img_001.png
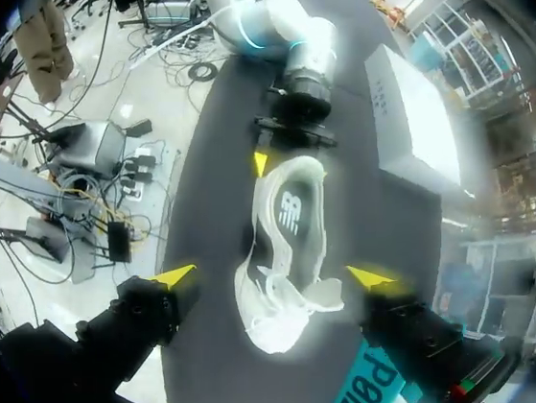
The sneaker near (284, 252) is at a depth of 22.4 centimeters.
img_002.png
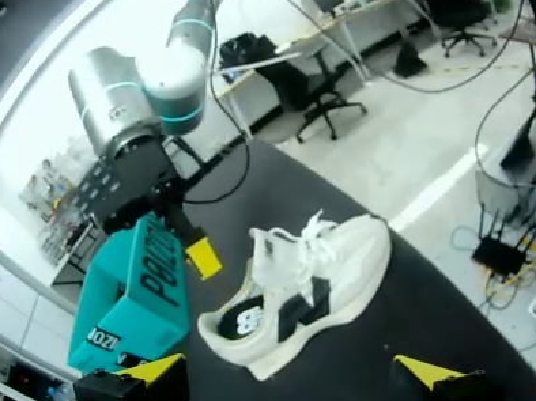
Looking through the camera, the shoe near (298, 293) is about 32.9 centimeters away.
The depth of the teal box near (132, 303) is 44.4 centimeters.
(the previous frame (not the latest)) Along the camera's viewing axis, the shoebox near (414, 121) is 32.9 centimeters out.
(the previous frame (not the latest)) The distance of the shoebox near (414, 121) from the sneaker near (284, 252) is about 38.7 centimeters.
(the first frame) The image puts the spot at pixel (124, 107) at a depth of 97.0 centimeters.
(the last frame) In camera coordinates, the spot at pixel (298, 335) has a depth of 34.6 centimeters.
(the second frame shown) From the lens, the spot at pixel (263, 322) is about 32.7 centimeters away.
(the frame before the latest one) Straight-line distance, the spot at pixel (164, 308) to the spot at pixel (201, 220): 23.3 centimeters.
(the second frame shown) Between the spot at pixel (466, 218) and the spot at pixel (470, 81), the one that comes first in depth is the spot at pixel (466, 218).
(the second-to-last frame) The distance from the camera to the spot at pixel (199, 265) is 28.9 centimeters.
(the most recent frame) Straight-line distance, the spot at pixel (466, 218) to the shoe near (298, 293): 105.1 centimeters.
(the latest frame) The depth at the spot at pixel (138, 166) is 31.6 centimeters.
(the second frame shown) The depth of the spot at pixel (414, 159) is 159.3 centimeters.
